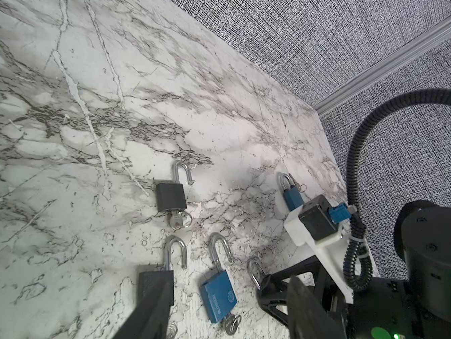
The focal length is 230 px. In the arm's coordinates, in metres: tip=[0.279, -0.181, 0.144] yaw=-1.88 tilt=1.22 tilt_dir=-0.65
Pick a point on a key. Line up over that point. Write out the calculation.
Key: pixel (232, 322)
Spot straight below the gripper: (105, 313)
Error right in the picture ~ 0.132 m
Error up in the picture ~ -0.004 m
Picture right, in the arm's axes = (cos(yaw), sin(yaw)) = (cos(-1.88), sin(-1.88)) = (-0.304, -0.953)
Picture up, in the arm's axes = (-sin(yaw), cos(yaw)) = (0.953, -0.304)
Move = error right * picture right + error up * picture up = 0.132 * (-0.304, -0.953) + (-0.004) * (0.953, -0.304) = (-0.044, -0.125) m
Goal = tip + move = (0.279, -0.181) + (-0.044, -0.125) = (0.235, -0.306) m
Length of the move = sqrt((-0.044)**2 + (-0.125)**2) = 0.133 m
Lined up before moving (within 0.02 m)? 0.133 >= 0.02, so no
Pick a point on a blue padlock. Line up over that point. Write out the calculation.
Blue padlock: pixel (218, 298)
Spot straight below the gripper: (105, 313)
Error right in the picture ~ 0.102 m
Error up in the picture ~ 0.015 m
Picture right, in the arm's axes = (cos(yaw), sin(yaw)) = (cos(-1.88), sin(-1.88)) = (-0.304, -0.953)
Picture up, in the arm's axes = (-sin(yaw), cos(yaw)) = (0.953, -0.304)
Move = error right * picture right + error up * picture up = 0.102 * (-0.304, -0.953) + 0.015 * (0.953, -0.304) = (-0.017, -0.102) m
Goal = tip + move = (0.279, -0.181) + (-0.017, -0.102) = (0.262, -0.283) m
Length of the move = sqrt((-0.017)**2 + (-0.102)**2) = 0.103 m
Lined up before moving (within 0.02 m)? 0.103 >= 0.02, so no
